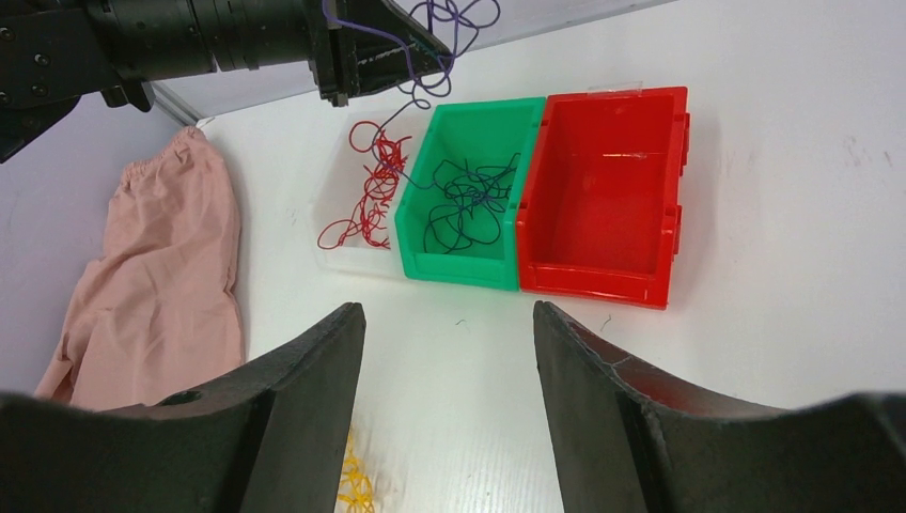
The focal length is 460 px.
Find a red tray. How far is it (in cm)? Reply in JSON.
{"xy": [598, 219], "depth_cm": 44.0}
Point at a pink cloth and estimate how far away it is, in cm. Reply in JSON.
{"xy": [152, 331], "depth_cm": 61.1}
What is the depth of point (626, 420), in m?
0.07
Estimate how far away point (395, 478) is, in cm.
40.5
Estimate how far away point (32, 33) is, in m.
0.20
